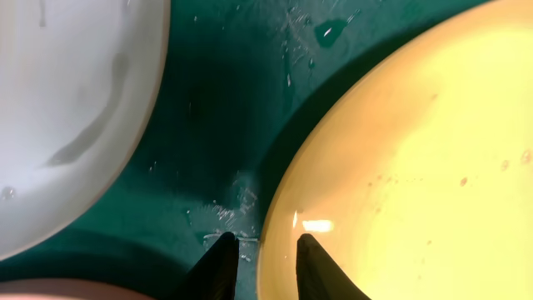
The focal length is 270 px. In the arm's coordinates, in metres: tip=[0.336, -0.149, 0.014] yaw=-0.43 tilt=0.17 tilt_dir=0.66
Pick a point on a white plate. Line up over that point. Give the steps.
White plate: at (84, 47)
Spot straight below the gripper: (261, 220)
Gap right in the picture ≈ -0.056 m
Gap up in the picture ≈ 0.067 m
Picture right, in the arm's axes = (cos(yaw), sin(yaw)) = (cos(-0.43), sin(-0.43)) = (0.909, -0.417)
Picture up, in the arm's axes = (-sin(yaw), cos(yaw)) = (0.417, 0.909)
Move = gap right × picture right + gap up × picture up = -0.056 × (0.909, -0.417) + 0.067 × (0.417, 0.909) = (-0.023, 0.084) m
New position = tip + move = (0.336, -0.149) + (-0.023, 0.084) = (0.313, -0.065) m
Distance to move = √((-0.023)² + 0.084²) = 0.087 m
Lined up before moving (within 0.02 m)? 0.087 ≥ 0.02, so no
